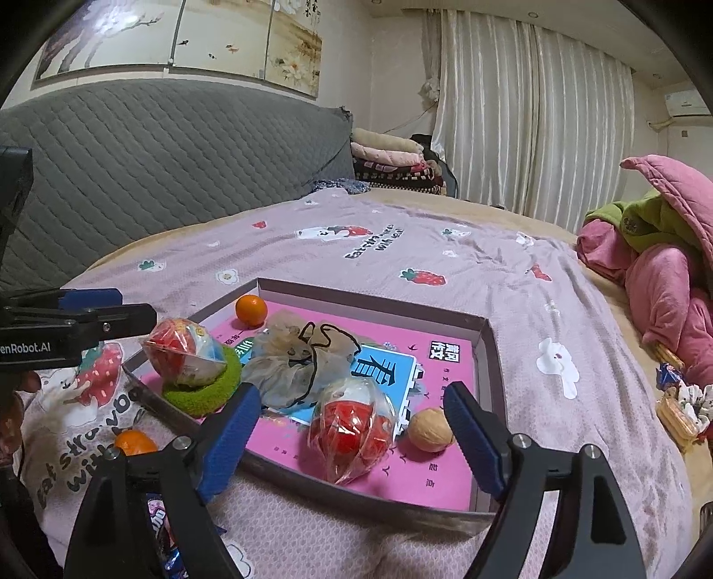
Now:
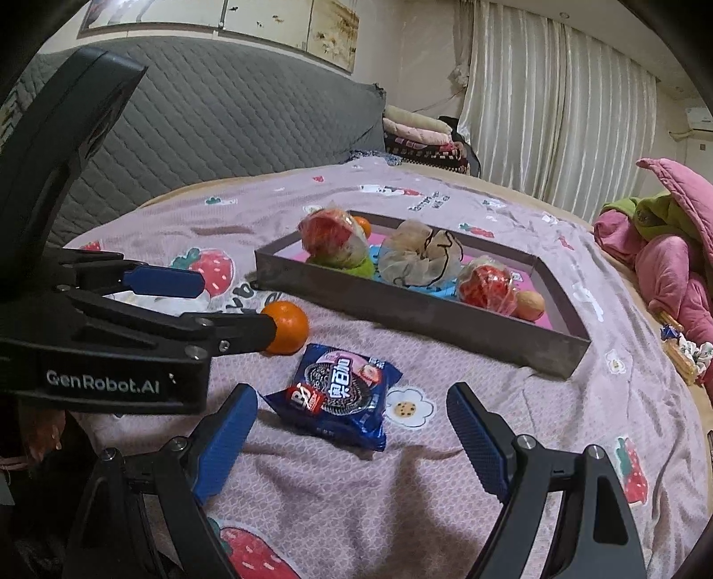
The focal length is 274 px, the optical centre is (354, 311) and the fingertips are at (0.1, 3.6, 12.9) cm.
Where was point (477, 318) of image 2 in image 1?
[310, 483]
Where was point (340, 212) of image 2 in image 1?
[178, 329]
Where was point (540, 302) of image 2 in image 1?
[444, 434]
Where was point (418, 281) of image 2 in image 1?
[279, 401]
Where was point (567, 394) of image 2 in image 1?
[452, 571]
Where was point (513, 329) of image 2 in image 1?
[364, 501]
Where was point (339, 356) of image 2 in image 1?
[158, 506]
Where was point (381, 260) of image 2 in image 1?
[246, 368]
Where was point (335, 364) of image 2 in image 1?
[153, 515]
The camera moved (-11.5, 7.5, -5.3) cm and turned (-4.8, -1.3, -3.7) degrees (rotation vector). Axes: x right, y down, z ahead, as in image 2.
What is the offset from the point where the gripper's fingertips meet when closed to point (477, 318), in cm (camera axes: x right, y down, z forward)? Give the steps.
Same point in image 1: (310, 483)
Lens distortion: too large to triangulate
Depth by eye: about 18.4 cm
Right of the camera: about 8.9 cm
Down from the camera: about 0.5 cm
Offset = (right, down, depth) - fingertips = (8.9, 0.5, 18.4) - (0.1, 3.6, 12.9) = (8.8, -3.1, 5.5) cm
Between the fingers? no
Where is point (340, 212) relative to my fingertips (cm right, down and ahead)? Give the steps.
Same point in image 1: (178, 329)
Lens distortion: too large to triangulate
Depth by eye: about 22.5 cm
Right of the camera: about -1.2 cm
Down from the camera: about -8.5 cm
Offset = (right, down, depth) - fingertips = (-1.2, -8.5, 22.5) - (0.1, 3.6, 12.9) = (-1.3, -12.1, 9.6) cm
Between the fingers? no
